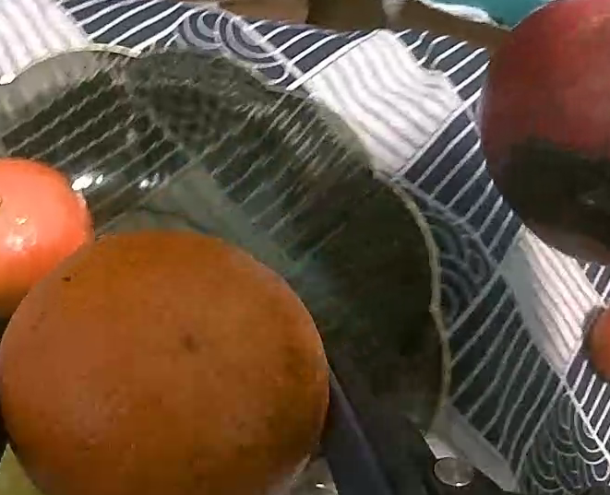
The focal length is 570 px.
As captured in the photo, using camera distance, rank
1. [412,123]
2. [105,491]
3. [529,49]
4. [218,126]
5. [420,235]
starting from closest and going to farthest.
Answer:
[105,491] → [529,49] → [420,235] → [218,126] → [412,123]

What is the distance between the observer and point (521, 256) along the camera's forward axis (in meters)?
0.297

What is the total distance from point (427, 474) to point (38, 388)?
0.063 metres

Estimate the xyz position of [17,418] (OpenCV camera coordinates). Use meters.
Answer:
(-0.047, 0.031, 0.085)

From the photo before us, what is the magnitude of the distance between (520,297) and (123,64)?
9.07 inches

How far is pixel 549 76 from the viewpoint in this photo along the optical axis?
0.409 feet

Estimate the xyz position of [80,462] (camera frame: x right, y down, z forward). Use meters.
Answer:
(-0.034, 0.035, 0.081)

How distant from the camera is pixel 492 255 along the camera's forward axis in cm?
27.8

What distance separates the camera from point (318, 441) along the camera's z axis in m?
0.104

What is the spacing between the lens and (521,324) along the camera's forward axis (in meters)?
0.277

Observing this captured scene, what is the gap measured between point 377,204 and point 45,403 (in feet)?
0.574

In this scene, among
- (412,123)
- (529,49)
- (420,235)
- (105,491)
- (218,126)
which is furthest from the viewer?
(412,123)

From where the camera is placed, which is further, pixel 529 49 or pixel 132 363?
pixel 529 49

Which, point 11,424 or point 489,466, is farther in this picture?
point 489,466

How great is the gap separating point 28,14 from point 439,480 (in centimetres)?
29.8

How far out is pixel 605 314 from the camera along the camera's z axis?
29.5cm

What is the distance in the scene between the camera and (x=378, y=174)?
0.772ft

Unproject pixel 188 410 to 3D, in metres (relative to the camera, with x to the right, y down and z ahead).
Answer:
(-0.017, 0.025, 0.084)

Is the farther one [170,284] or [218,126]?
[218,126]

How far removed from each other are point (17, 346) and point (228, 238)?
180 millimetres

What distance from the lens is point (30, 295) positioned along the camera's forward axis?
0.094m

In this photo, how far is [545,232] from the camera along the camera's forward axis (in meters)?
0.138

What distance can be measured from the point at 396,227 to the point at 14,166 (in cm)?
15.6
